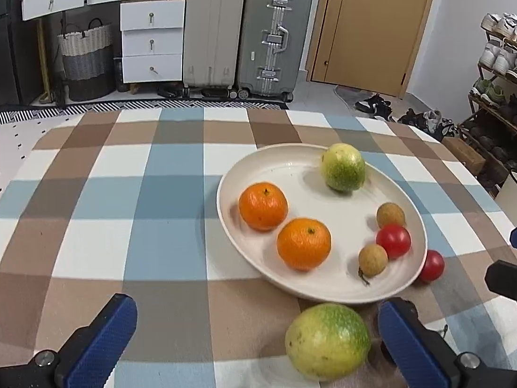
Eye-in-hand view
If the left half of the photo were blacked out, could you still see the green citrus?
Yes
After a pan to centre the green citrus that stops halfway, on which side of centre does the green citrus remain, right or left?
Right
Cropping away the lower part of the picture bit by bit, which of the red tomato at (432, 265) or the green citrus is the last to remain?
The green citrus
